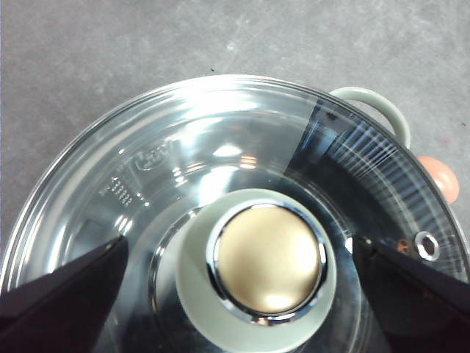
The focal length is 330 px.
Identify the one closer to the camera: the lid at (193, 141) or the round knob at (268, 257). The round knob
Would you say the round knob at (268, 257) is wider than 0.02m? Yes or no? Yes
